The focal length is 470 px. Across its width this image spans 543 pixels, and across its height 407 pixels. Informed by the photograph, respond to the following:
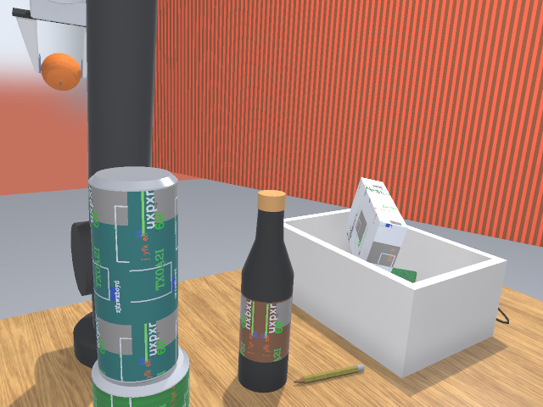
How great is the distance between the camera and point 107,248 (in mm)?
274

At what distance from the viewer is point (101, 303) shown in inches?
11.29

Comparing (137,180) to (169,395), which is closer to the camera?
(137,180)

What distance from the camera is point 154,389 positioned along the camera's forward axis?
0.30 metres

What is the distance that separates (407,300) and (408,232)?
9.57 inches

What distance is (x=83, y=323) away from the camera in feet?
1.97

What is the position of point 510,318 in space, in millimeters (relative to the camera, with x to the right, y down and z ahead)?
(382, 184, 745)

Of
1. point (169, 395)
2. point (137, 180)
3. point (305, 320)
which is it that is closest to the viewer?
point (137, 180)

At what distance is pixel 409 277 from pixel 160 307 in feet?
1.62

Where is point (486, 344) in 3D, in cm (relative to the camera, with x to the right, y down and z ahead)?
(30.7, 20.2, 66.5)

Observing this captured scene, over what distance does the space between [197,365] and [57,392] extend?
160 millimetres

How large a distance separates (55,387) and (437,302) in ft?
1.52

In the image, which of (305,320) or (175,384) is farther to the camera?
(305,320)

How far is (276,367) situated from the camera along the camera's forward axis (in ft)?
1.75

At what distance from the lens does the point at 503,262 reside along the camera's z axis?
0.65 metres

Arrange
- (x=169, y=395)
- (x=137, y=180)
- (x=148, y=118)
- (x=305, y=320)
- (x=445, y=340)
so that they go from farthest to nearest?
1. (x=305, y=320)
2. (x=445, y=340)
3. (x=148, y=118)
4. (x=169, y=395)
5. (x=137, y=180)

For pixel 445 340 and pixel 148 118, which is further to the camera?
pixel 445 340

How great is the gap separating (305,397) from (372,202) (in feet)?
0.97

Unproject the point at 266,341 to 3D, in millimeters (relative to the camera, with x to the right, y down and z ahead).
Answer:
(-5, 154, 522)

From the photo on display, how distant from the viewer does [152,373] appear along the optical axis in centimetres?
29.9

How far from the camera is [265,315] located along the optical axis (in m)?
0.51

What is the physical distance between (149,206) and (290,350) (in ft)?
1.37

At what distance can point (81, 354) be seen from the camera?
1.857 feet
